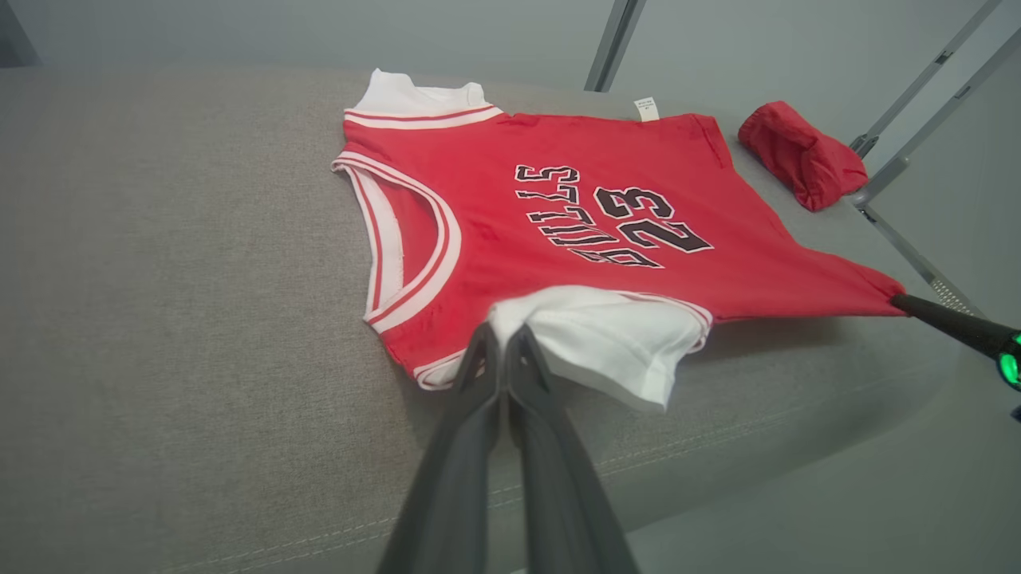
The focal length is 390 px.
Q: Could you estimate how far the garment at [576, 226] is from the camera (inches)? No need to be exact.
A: It's 13 inches away.
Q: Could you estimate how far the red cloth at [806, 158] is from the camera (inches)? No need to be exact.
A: It's 18 inches away.
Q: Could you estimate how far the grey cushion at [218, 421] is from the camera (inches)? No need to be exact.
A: It's 8 inches away.
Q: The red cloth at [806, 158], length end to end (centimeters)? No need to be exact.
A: around 15 centimeters
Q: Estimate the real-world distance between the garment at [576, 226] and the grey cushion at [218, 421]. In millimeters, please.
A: I'd say 272 millimeters.
